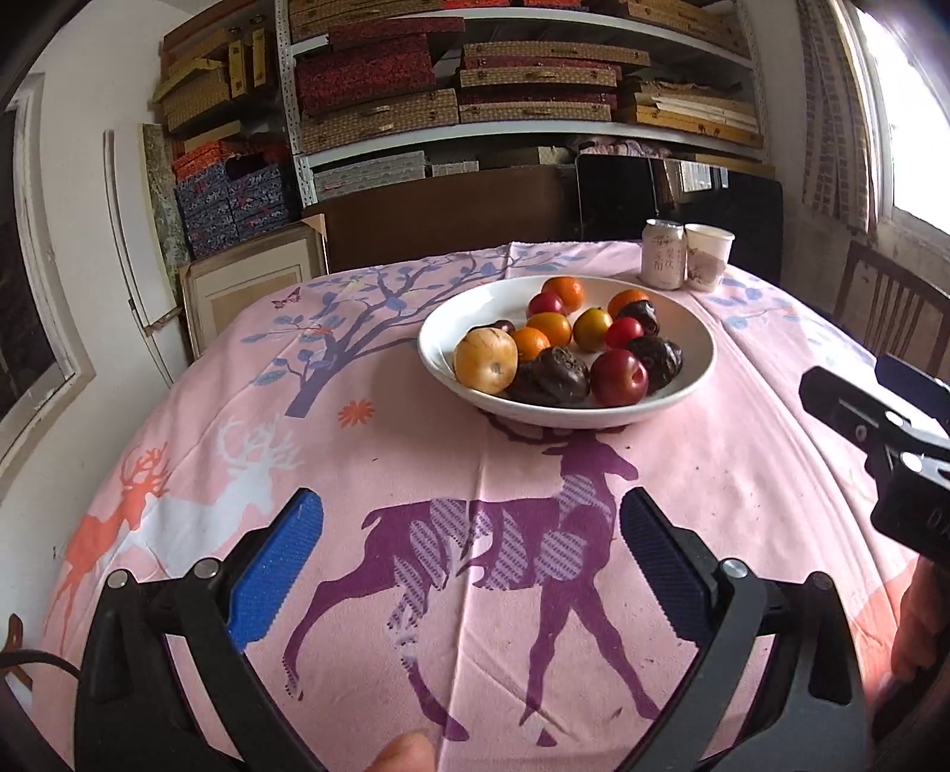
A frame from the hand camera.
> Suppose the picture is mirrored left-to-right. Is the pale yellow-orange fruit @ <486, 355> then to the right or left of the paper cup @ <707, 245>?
right
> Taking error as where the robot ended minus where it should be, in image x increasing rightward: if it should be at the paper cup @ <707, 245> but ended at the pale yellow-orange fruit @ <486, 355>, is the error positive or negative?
negative
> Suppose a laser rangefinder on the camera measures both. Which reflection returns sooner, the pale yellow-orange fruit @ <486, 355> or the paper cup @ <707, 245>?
the pale yellow-orange fruit
